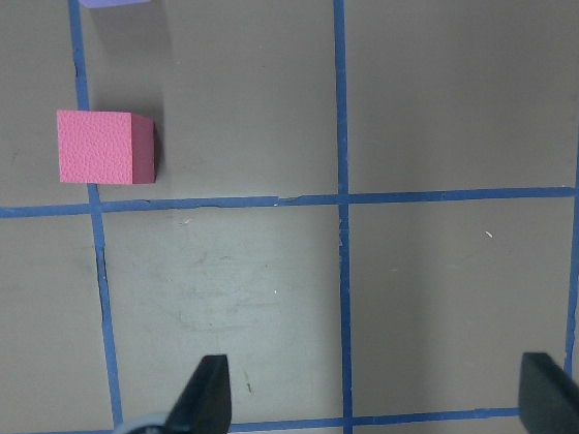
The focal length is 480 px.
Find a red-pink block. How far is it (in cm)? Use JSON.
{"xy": [107, 147], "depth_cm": 39.9}
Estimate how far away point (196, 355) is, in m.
0.495
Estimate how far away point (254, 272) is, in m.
0.484
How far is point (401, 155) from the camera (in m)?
0.473
